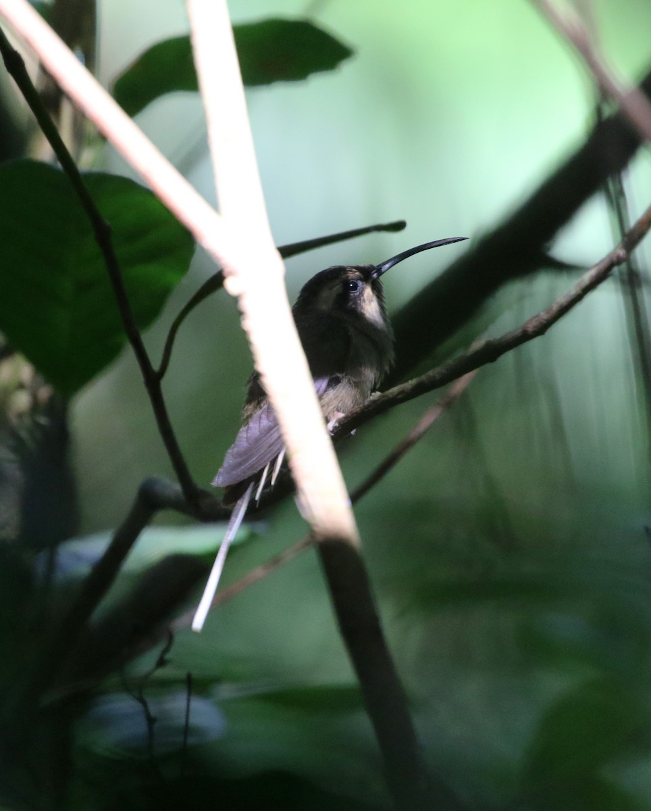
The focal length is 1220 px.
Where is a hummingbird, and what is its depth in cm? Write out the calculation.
Pixel: (335, 373)
Endpoints: (192, 626), (435, 240)
Apparent size = √((435 − 192)² + (626 − 240)²) = 456 px
Actual size ≈ 16.6 cm
Distance from the camera = focal length × actual size / apparent size = 1220 × 16.6 / 456 = 44.4 cm
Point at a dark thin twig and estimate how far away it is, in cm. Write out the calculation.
Pixel: (284, 254)
Endpoints: (165, 339), (401, 219)
Apparent size = √((401 − 165)² + (339 − 219)²) = 265 px
Actual size ≈ 8.3 cm
Distance from the camera = focal length × actual size / apparent size = 1220 × 8.3 / 265 = 38.2 cm
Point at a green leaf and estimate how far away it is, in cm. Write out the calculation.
Pixel: (254, 58)
Endpoints: (115, 82), (346, 45)
Apparent size = √((346 − 115)² + (82 − 45)²) = 234 px
Actual size ≈ 7.5 cm
Distance from the camera = focal length × actual size / apparent size = 1220 × 7.5 / 234 = 39.1 cm
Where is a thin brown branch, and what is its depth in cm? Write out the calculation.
Pixel: (355, 496)
Endpoints: (175, 632), (474, 374)
Apparent size = √((474 − 175)² + (632 − 374)²) = 395 px
Actual size ≈ 13.5 cm
Distance from the camera = focal length × actual size / apparent size = 1220 × 13.5 / 395 = 41.7 cm
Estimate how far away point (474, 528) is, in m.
0.427
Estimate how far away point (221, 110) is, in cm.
31.1
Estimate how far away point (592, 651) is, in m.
0.341
